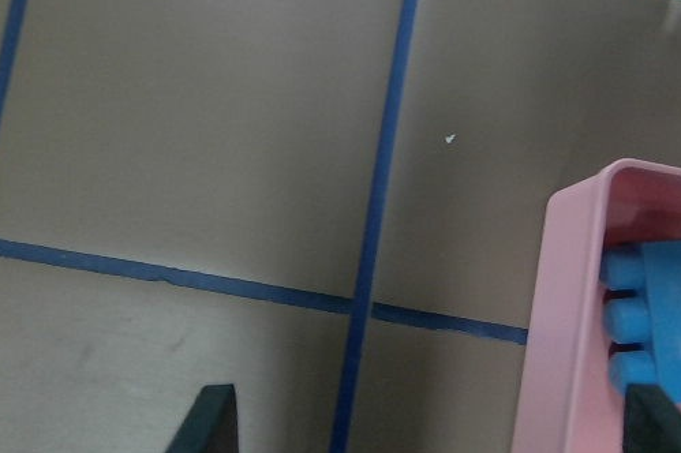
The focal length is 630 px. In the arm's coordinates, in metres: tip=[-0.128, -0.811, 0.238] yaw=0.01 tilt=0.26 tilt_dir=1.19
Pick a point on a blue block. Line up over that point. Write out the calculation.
Blue block: at (669, 313)
Where the gripper would land: (372, 306)
Error right in the image ≈ 0.172 m
Error up in the image ≈ -0.005 m
Image right, in the arm's axes = (cos(yaw), sin(yaw)) = (cos(0.01), sin(0.01)) = (1.000, 0.010)
Image up, in the arm's axes = (-sin(yaw), cos(yaw)) = (-0.010, 1.000)
Move = error right × image right + error up × image up = 0.172 × (1.000, 0.010) + (-0.005) × (-0.010, 1.000) = (0.172, -0.003) m
Goal = tip + move = (-0.128, -0.811) + (0.172, -0.003) = (0.044, -0.814) m
Length of the move = √(0.172² + (-0.003)²) = 0.172 m
Lined up already (within 0.02 m)? 0.172 ≥ 0.02, so no
